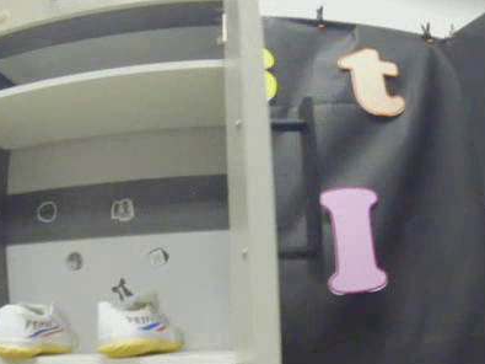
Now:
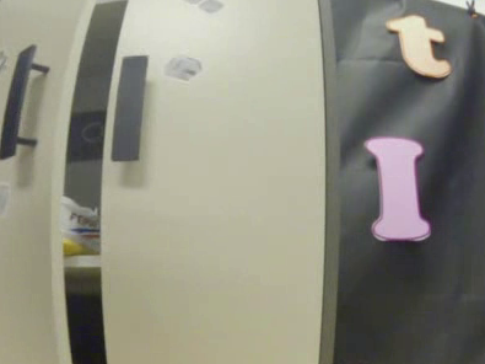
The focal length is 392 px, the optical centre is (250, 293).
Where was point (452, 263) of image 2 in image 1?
[411, 310]
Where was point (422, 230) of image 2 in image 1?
[380, 280]
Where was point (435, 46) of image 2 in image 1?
[388, 80]
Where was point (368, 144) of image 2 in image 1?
[321, 198]
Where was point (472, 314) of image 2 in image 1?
[435, 355]
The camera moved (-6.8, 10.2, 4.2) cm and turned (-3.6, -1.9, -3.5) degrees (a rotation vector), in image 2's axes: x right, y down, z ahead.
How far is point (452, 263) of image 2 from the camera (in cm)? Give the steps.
Same point in image 1: (411, 310)
Lens distortion: too large to triangulate
Depth by eye ≈ 94.8 cm
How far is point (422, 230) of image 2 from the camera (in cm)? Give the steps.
Same point in image 1: (380, 280)
Lens distortion: too large to triangulate
Depth by eye ≈ 90.8 cm
